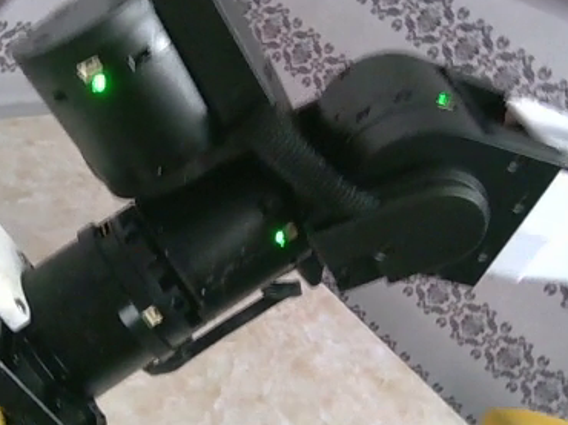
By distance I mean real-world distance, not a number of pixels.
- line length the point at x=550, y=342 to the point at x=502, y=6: 41.5 cm
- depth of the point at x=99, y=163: 19.6 cm
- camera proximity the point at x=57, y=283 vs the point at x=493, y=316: the point at x=57, y=283
